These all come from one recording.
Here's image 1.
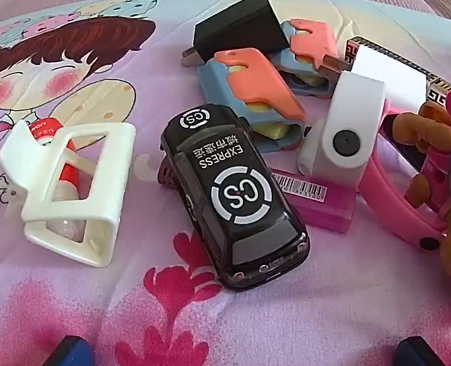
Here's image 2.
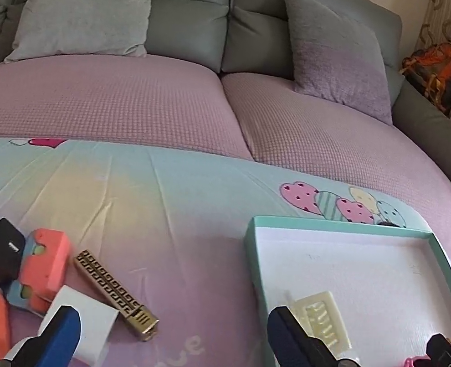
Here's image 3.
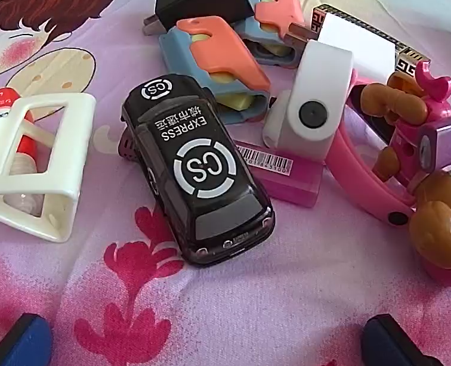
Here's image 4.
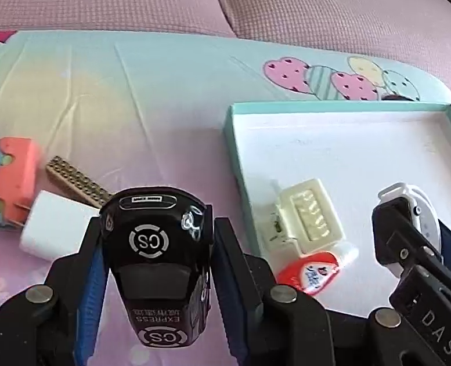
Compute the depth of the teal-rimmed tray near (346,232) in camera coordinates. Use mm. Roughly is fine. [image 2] 278 mm
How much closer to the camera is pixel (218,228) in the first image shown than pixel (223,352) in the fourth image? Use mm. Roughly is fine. 109 mm
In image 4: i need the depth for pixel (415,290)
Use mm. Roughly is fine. 126 mm
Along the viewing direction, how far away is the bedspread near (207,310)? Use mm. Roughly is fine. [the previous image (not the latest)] 105 mm
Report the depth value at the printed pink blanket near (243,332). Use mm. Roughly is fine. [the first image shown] 102 mm
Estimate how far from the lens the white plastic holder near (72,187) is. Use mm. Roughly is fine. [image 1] 136 mm
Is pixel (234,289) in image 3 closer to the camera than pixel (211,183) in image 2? yep
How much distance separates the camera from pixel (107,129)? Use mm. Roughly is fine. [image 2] 375 mm
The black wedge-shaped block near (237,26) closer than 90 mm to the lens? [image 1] nope
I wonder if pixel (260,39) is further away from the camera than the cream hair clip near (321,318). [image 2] yep
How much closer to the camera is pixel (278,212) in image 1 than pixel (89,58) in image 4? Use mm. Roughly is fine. 214 mm
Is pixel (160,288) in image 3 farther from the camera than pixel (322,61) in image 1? nope
